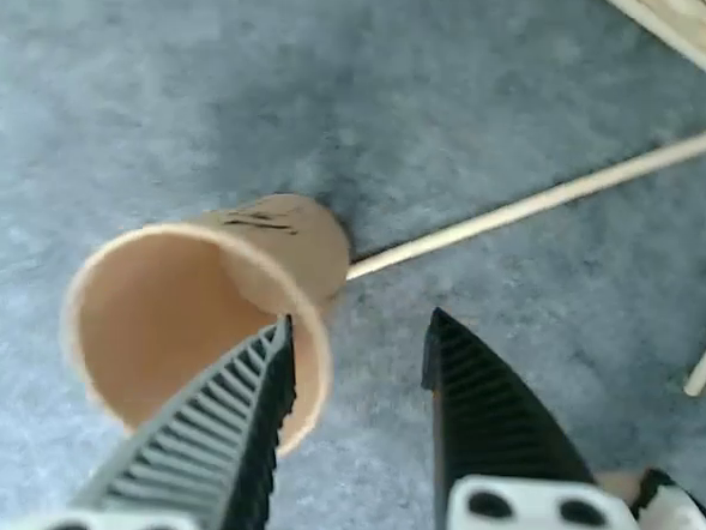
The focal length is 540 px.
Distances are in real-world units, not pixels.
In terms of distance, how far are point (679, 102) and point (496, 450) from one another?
183 millimetres

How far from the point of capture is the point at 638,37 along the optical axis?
0.208 metres

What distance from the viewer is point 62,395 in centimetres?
26.7

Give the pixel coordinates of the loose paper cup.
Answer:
[197, 323]

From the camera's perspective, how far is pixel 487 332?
9.53 inches

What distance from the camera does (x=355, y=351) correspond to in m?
0.251

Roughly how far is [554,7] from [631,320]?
0.432ft

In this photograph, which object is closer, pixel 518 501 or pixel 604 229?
pixel 518 501

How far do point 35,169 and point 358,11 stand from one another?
0.159m

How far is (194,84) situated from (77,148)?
62mm

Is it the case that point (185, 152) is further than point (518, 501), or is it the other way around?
point (185, 152)

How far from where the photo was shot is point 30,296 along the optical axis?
25.6cm

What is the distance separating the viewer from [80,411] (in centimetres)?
26.8

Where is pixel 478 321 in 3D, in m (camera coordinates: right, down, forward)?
(0.056, 0.025, 0.242)

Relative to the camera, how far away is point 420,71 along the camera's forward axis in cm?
21.6

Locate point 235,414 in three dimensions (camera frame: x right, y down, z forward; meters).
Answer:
(-0.022, 0.027, 0.100)

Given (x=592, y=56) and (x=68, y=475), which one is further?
(x=68, y=475)

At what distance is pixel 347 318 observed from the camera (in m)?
0.247
